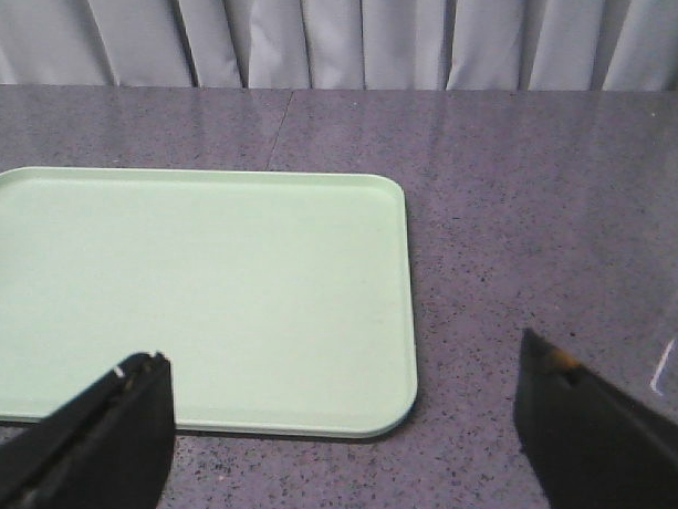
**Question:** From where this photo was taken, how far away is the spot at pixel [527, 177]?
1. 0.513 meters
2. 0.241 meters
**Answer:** 1

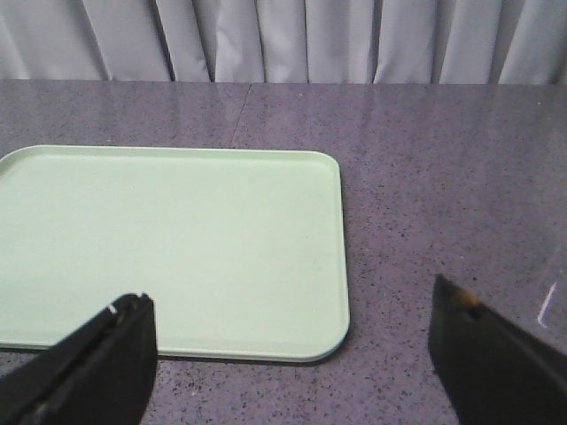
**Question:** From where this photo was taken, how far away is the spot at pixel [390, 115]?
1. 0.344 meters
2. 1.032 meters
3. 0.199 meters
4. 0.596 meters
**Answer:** 4

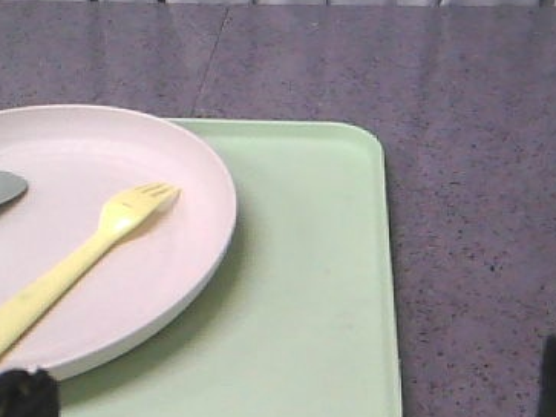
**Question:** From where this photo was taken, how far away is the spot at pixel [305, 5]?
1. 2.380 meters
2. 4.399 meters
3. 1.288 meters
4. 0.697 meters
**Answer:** 4

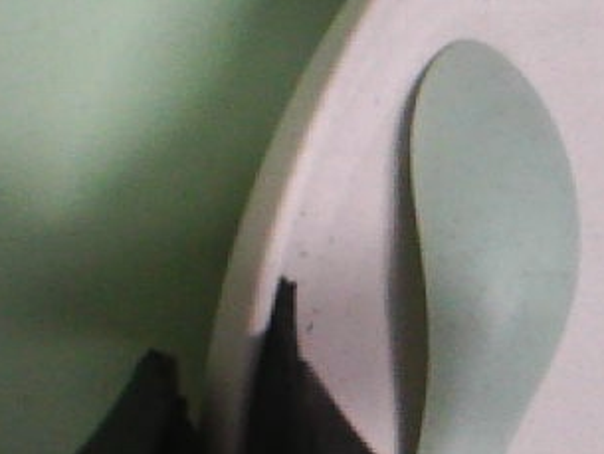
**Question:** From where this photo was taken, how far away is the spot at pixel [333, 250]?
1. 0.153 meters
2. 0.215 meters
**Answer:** 1

